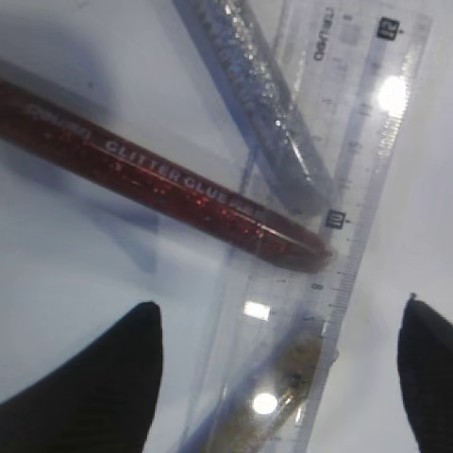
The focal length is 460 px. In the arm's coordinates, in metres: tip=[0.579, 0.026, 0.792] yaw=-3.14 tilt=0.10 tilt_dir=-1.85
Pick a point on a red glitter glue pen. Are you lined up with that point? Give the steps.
Red glitter glue pen: at (5, 110)
Spot straight below the gripper: (279, 296)
Offset right in the image ~ -0.068 m
Offset up in the image ~ 0.055 m
Image right, in the arm's axes = (cos(yaw), sin(yaw)) = (cos(-3.14), sin(-3.14)) = (-1.000, -0.002)
Image up, in the arm's axes = (-sin(yaw), cos(yaw)) = (0.002, -1.000)
Move = offset right * image right + offset up * image up = -0.068 * (-1.000, -0.002) + 0.055 * (0.002, -1.000) = (0.068, -0.055) m
Goal = tip + move = (0.579, 0.026) + (0.068, -0.055) = (0.647, -0.029) m
Distance to move = sqrt(0.068**2 + (-0.055)**2) = 0.087 m
Lined up (within 0.02 m)? 0.087 >= 0.02, so no
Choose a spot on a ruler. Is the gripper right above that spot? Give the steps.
Ruler: at (349, 65)
Spot straight below the gripper: (279, 296)
Offset right in the image ~ 0.019 m
Offset up in the image ~ 0.067 m
Image right, in the arm's axes = (cos(yaw), sin(yaw)) = (cos(-3.14), sin(-3.14)) = (-1.000, -0.002)
Image up, in the arm's axes = (-sin(yaw), cos(yaw)) = (0.002, -1.000)
Move = offset right * image right + offset up * image up = 0.019 * (-1.000, -0.002) + 0.067 * (0.002, -1.000) = (-0.019, -0.067) m
Goal = tip + move = (0.579, 0.026) + (-0.019, -0.067) = (0.560, -0.041) m
Distance to move = sqrt((-0.019)**2 + (-0.067)**2) = 0.070 m
Lined up (within 0.02 m)? 0.070 >= 0.02, so no
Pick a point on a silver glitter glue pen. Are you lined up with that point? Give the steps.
Silver glitter glue pen: at (223, 28)
Spot straight below the gripper: (279, 296)
Offset right in the image ~ -0.015 m
Offset up in the image ~ 0.076 m
Image right, in the arm's axes = (cos(yaw), sin(yaw)) = (cos(-3.14), sin(-3.14)) = (-1.000, -0.002)
Image up, in the arm's axes = (-sin(yaw), cos(yaw)) = (0.002, -1.000)
Move = offset right * image right + offset up * image up = -0.015 * (-1.000, -0.002) + 0.076 * (0.002, -1.000) = (0.015, -0.076) m
Goal = tip + move = (0.579, 0.026) + (0.015, -0.076) = (0.594, -0.050) m
Distance to move = sqrt(0.015**2 + (-0.076)**2) = 0.077 m
Lined up (within 0.02 m)? 0.077 >= 0.02, so no
